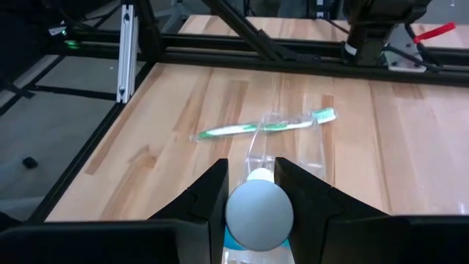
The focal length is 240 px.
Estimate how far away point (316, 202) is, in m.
0.070
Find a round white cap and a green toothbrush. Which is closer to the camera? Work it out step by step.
Round white cap: pixel (259, 209), depth ~ 7.7 cm
Green toothbrush: pixel (325, 116), depth ~ 32.5 cm
Compare the depths: 7.7 < 32.5
Closer: round white cap
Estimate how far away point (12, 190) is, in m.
1.191
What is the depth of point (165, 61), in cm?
44.4
